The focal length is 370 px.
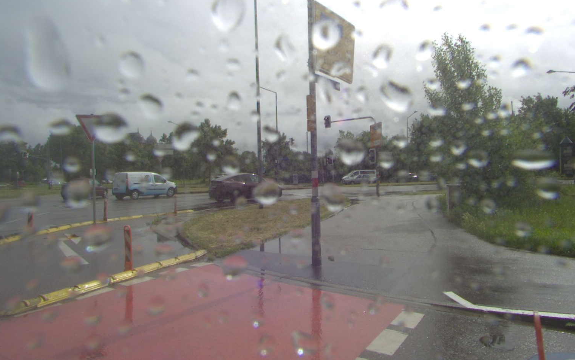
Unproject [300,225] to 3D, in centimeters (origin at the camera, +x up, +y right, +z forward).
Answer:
(-131, 39, 1122)

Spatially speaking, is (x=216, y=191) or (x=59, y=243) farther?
(x=216, y=191)

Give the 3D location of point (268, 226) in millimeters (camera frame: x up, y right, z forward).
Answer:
(-1336, -566, 11146)

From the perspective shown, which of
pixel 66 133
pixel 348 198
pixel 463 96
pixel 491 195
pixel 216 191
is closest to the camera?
pixel 66 133

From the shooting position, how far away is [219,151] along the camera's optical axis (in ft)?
189

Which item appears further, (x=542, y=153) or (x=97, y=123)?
(x=542, y=153)

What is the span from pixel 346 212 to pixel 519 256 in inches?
356

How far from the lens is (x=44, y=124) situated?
9.87 meters

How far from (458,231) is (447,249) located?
2091 millimetres

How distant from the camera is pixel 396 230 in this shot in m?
9.79

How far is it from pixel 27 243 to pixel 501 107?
1417cm

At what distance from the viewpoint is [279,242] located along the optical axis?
902 centimetres

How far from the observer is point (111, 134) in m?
10.5

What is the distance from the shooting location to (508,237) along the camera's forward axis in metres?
7.40

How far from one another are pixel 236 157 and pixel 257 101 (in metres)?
45.9

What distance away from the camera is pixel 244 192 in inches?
848

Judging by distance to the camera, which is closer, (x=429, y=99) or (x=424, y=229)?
(x=424, y=229)

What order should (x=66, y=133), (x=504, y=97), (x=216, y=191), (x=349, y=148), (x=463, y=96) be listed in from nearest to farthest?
(x=66, y=133) < (x=504, y=97) < (x=463, y=96) < (x=216, y=191) < (x=349, y=148)

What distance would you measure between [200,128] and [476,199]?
52.6m

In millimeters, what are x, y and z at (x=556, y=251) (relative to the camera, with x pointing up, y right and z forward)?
(-1205, 4699, 6399)

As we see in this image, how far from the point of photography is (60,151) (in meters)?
10.1

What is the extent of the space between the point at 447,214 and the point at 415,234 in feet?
12.6

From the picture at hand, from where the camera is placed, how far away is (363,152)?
60.7m
